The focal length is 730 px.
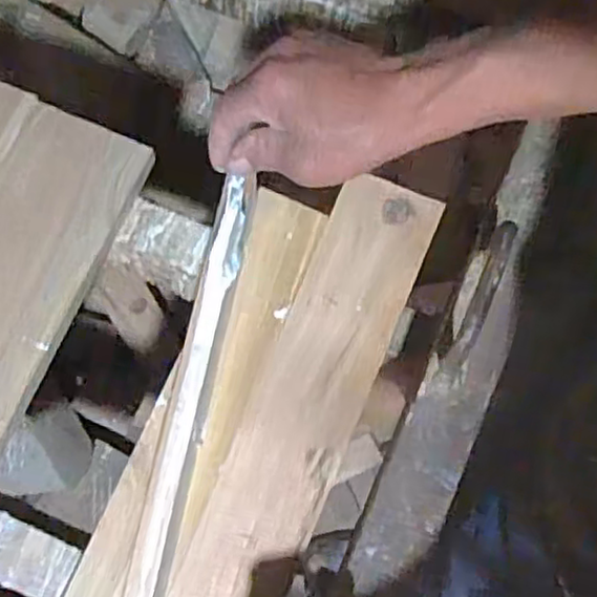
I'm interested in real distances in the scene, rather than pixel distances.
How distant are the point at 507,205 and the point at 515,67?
0.215m

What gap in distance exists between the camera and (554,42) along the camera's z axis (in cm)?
39.9

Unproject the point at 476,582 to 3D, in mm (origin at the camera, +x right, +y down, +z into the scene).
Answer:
(146, 232, 580)

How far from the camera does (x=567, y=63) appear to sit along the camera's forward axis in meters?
0.399

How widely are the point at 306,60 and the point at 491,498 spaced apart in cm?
38.7

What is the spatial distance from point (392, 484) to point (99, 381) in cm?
74.6

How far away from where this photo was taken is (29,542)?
57.5cm

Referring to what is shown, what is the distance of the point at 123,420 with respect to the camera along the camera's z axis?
1173 mm

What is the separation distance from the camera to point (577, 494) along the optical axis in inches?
23.34

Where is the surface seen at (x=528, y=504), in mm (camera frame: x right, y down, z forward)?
(191, 172, 601)

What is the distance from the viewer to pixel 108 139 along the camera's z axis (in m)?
0.666

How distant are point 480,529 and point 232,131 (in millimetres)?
381

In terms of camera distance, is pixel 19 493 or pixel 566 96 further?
pixel 19 493

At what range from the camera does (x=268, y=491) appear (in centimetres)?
57.8

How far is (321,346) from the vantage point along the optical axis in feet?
2.031

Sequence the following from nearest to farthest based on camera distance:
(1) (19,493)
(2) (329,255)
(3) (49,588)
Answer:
(3) (49,588), (2) (329,255), (1) (19,493)

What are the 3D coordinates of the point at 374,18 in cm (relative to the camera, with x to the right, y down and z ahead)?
(7.4, -27.6, 76.7)

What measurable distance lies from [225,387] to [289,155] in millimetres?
226

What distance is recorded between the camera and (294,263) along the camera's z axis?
645mm

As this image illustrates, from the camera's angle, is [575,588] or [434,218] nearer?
[575,588]

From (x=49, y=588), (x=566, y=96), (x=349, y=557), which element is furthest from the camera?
(x=49, y=588)

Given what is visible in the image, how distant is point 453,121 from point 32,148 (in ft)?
1.306
